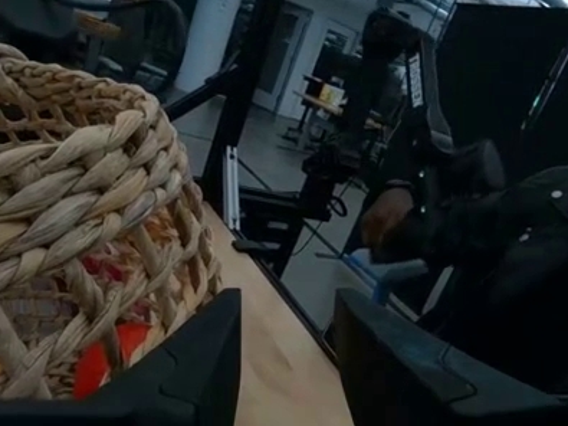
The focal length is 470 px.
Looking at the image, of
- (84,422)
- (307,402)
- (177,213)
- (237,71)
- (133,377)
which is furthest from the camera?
(237,71)

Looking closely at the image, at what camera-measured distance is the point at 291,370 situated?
46.5 centimetres

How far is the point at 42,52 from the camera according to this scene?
1.309 ft

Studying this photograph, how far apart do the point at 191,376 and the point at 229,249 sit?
62.4 centimetres

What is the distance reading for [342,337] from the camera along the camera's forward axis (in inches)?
3.87

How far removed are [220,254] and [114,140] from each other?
0.525m

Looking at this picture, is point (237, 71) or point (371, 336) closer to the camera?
point (371, 336)

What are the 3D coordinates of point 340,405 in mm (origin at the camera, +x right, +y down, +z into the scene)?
(53, 184, 443)

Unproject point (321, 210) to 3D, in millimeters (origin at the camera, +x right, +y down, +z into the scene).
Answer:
(70, -3, 902)

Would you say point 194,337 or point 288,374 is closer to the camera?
point 194,337

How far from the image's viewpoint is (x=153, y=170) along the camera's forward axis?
15.8 centimetres

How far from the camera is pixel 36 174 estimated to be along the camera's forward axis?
0.120 meters

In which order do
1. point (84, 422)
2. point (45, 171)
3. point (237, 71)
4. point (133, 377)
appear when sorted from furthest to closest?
point (237, 71)
point (45, 171)
point (133, 377)
point (84, 422)

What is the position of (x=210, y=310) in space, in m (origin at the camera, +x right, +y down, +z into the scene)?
(-0.014, 0.019, 0.089)

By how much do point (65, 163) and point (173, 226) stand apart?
0.194 feet

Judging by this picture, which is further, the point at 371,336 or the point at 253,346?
the point at 253,346

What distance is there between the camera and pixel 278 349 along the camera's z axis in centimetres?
49.2

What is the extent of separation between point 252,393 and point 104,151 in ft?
1.071

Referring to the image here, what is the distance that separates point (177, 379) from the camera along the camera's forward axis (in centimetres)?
6.2

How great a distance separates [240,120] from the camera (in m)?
0.793

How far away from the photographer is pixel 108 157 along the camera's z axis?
0.139 metres

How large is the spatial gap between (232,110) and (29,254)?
69.4 cm

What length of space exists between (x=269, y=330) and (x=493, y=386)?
0.471 metres
